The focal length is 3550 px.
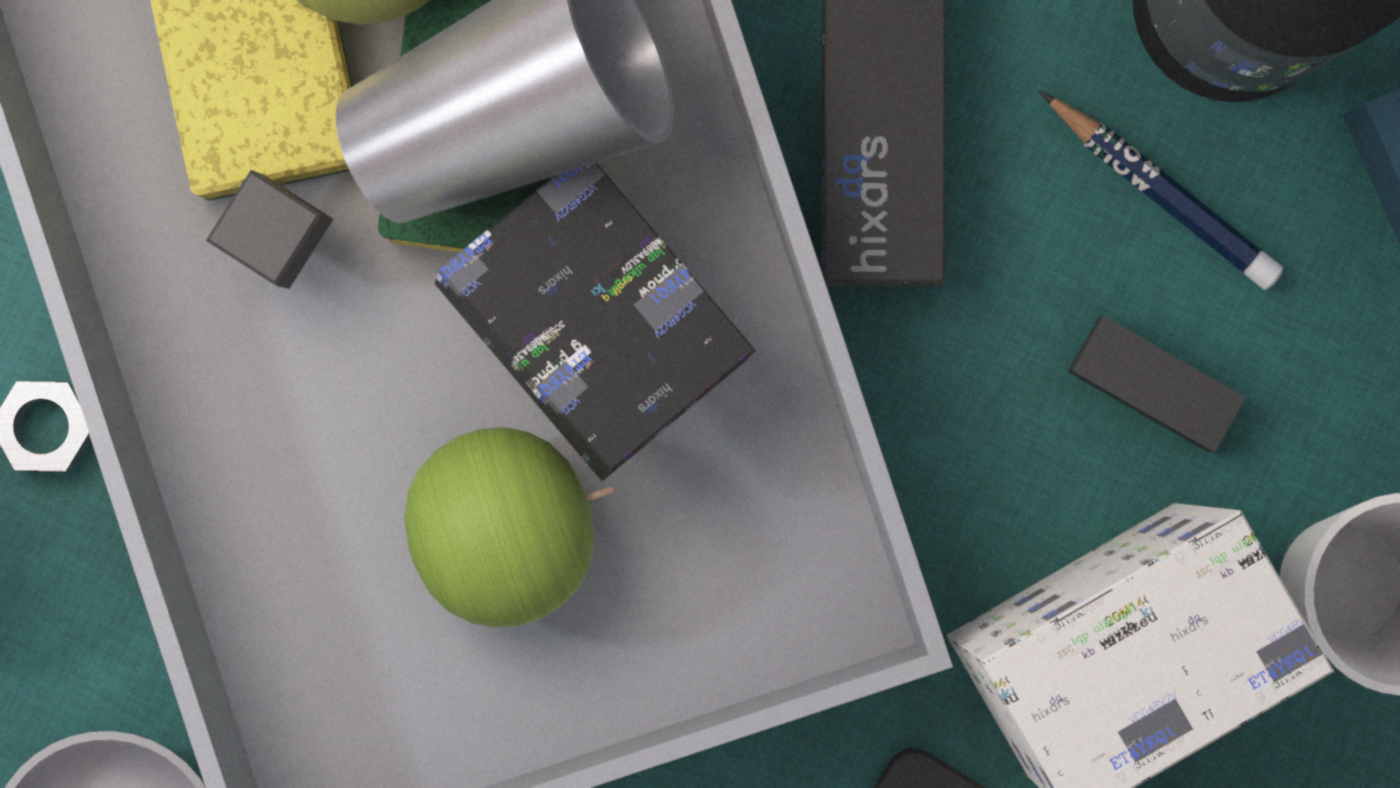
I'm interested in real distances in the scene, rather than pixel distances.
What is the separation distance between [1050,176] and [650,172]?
148mm

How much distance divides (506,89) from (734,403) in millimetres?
174

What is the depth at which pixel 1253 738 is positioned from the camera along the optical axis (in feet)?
4.298

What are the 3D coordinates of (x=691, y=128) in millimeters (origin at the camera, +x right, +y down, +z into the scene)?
(-3, -98, 1310)

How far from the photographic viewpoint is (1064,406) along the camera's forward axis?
51.65 inches

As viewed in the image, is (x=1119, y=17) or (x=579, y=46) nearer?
(x=579, y=46)

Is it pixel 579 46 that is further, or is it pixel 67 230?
pixel 67 230

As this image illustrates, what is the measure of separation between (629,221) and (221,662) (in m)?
0.229

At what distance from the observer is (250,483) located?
130.8 cm

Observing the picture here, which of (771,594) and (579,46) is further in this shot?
(771,594)

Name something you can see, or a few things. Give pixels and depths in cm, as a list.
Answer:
- box (1141,651): 114.9 cm

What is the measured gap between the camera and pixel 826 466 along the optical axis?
1309mm

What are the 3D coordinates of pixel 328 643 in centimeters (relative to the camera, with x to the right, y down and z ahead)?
(-13.7, 9.2, 130.7)

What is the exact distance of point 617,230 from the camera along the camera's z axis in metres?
1.241

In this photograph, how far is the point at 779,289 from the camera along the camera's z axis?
131.0 cm

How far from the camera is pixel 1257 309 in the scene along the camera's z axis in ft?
4.306

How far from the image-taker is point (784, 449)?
130.9cm

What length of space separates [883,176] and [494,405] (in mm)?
167
